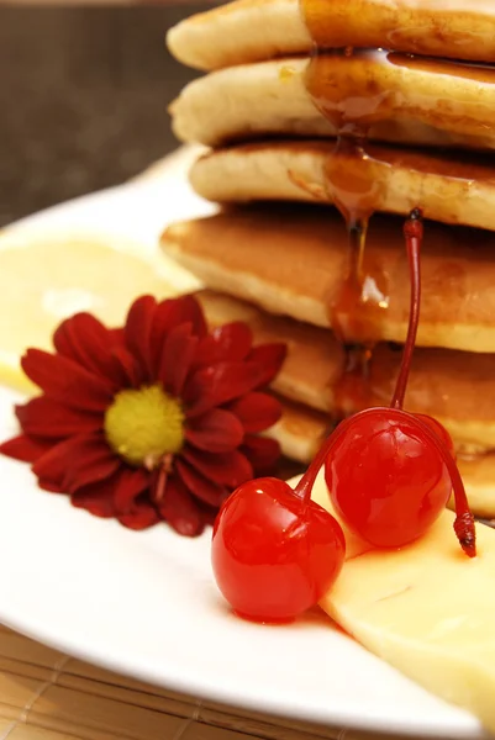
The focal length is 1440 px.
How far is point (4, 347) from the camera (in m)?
0.28
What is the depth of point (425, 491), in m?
0.20
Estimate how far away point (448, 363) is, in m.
0.24
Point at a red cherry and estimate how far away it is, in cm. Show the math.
Location: (396, 456)
Edges: (394, 545), (411, 212)
Size in pixels = √((411 - 394)² + (545 - 212)²) = 333 px
True size ≈ 4.7 cm
Depth = focal length · true size / size in pixels = 1440 · 4.7 / 333 = 20.3 cm
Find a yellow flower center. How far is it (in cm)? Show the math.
Location: (145, 426)
Edges: (105, 417), (183, 433)
Size in pixels = √((183 - 105)² + (433 - 417)²) = 80 px
True size ≈ 1.3 cm
Depth = focal length · true size / size in pixels = 1440 · 1.3 / 80 = 23.4 cm
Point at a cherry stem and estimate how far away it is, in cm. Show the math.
Location: (415, 300)
Edges: (400, 406), (417, 209)
Size in pixels = √((417 - 400)² + (406 - 209)²) = 198 px
True size ≈ 3.0 cm
Depth = focal length · true size / size in pixels = 1440 · 3.0 / 198 = 21.8 cm
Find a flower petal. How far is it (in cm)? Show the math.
Location: (67, 380)
Edges: (22, 358), (109, 402)
Size in pixels = √((109 - 22)² + (402 - 358)²) = 97 px
True size ≈ 1.6 cm
Depth = focal length · true size / size in pixels = 1440 · 1.6 / 97 = 23.8 cm
